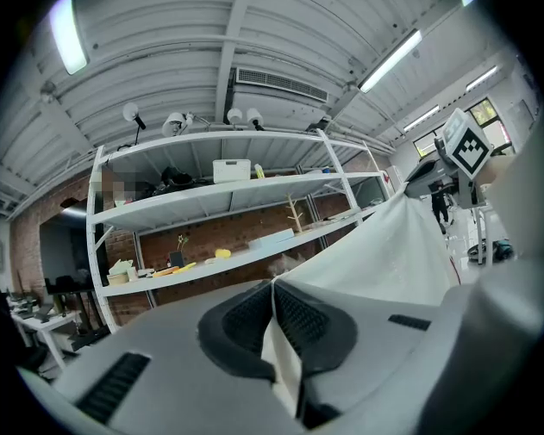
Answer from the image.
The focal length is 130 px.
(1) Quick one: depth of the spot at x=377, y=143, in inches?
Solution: About 100.9in from the camera.
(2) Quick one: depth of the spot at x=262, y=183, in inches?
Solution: About 30.8in from the camera.
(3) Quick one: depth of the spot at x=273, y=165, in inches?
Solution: About 57.4in from the camera.
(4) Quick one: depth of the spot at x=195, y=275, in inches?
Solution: About 21.4in from the camera.
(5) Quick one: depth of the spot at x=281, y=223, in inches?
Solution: About 58.6in from the camera.
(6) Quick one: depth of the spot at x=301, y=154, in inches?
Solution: About 53.8in from the camera.
